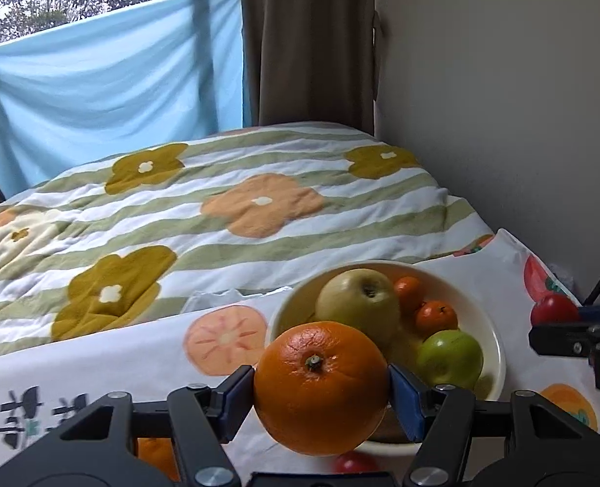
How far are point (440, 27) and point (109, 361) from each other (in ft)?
3.931

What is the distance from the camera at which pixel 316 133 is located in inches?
48.60

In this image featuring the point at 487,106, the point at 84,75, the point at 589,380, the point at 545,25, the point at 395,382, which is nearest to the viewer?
the point at 395,382

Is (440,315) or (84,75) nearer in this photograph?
(440,315)

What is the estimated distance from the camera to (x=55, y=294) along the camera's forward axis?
0.663 meters

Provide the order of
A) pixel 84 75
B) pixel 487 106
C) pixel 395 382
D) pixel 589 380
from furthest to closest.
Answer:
pixel 84 75, pixel 487 106, pixel 589 380, pixel 395 382

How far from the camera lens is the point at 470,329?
0.999 ft

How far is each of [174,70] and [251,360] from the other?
1.397 meters

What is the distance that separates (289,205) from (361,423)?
2.520 feet

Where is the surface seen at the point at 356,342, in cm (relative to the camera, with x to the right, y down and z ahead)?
(2.1, 3.6, 13.0)

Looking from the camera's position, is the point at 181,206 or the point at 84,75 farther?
the point at 84,75

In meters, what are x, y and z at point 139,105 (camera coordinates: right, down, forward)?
(-0.668, -0.591, 1.346)

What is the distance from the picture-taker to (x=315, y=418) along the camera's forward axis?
115 millimetres

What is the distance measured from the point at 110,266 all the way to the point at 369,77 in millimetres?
1179

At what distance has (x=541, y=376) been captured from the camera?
27.4cm

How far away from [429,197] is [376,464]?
725mm

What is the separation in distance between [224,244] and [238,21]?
3.556ft

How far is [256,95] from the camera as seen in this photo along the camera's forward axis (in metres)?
1.415

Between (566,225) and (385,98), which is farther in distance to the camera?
(385,98)

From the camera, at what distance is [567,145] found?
66.5 cm

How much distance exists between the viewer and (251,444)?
9.59 inches

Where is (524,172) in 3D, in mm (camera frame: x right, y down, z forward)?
(583, -205, 818)

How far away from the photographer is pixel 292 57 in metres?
1.286
